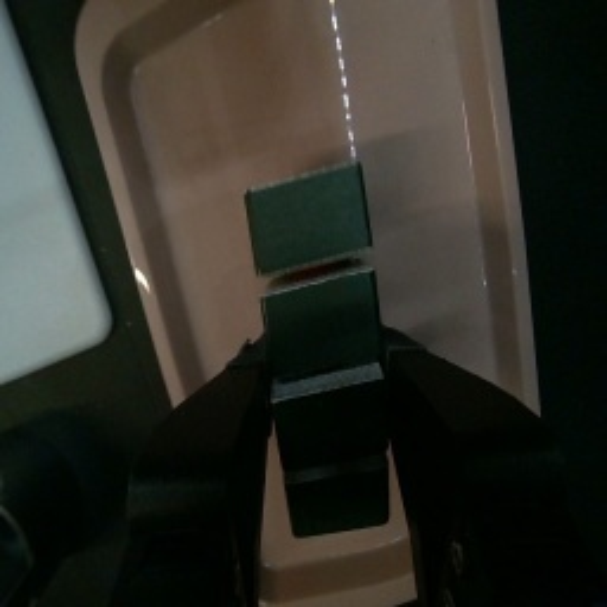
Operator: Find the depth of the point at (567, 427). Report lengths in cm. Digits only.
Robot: 18.3
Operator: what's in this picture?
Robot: A dim wrist-camera view of dark green blocky pieces in a row between black gripper jaws, over a pinkish tray with a white object off to the left.
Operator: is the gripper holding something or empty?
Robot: Holding something
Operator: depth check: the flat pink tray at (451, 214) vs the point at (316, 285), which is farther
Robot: flat pink tray
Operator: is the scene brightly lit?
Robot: No, it's quite dark.
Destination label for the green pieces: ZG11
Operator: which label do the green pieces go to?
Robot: They go to ZG11.
